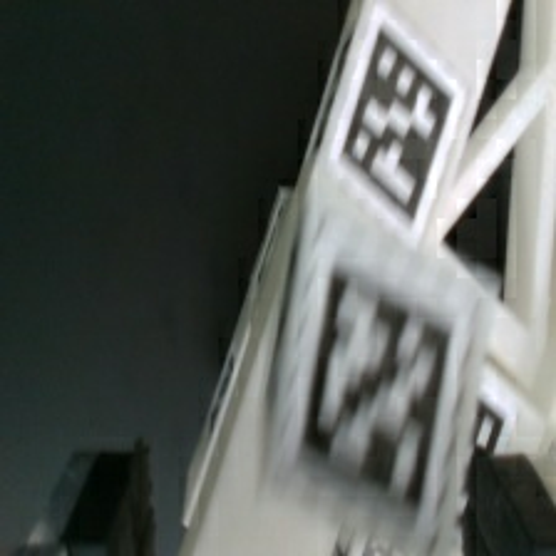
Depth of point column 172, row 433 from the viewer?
Measured from the camera, point column 172, row 433 is 8.4 inches away.
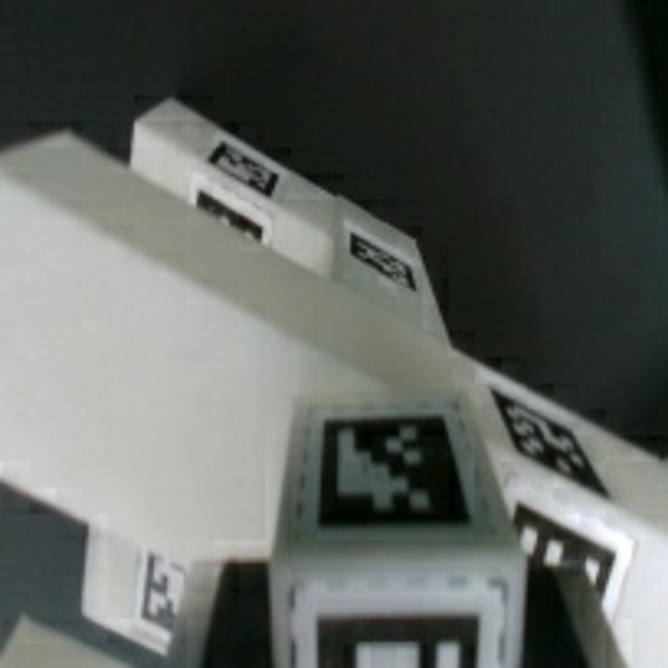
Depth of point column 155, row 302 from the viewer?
Measured from the camera, point column 155, row 302 is 4.1 inches away.
